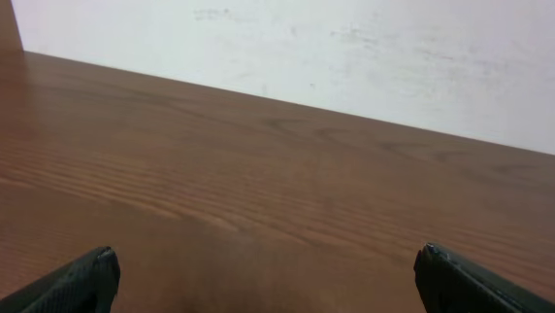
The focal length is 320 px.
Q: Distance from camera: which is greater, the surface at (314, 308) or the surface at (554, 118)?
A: surface at (554, 118)
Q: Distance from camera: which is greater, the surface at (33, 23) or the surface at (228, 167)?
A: surface at (33, 23)
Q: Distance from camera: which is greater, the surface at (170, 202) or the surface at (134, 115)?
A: surface at (134, 115)
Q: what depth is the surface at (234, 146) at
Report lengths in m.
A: 0.460
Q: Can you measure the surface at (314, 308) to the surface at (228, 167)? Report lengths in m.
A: 0.208
